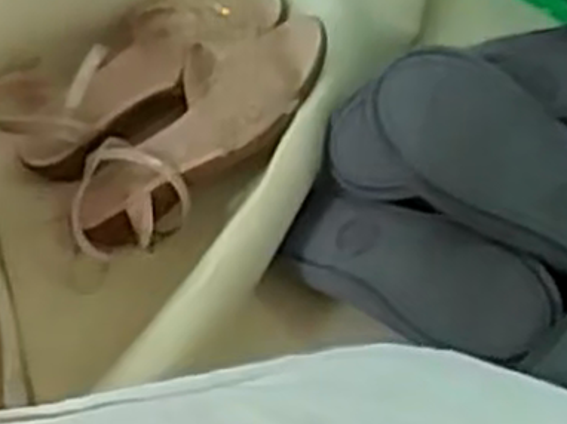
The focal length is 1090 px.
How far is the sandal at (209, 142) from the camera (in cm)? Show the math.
Endpoints: (309, 16), (83, 250)
Actual span: about 25.5 cm
Span in the image = sqrt((309 - 83)^2 + (250 - 16)^2) = 325 px
Depth = focal length * actual span / span in the image = 1090 * 25.5 / 325 = 85.5 cm
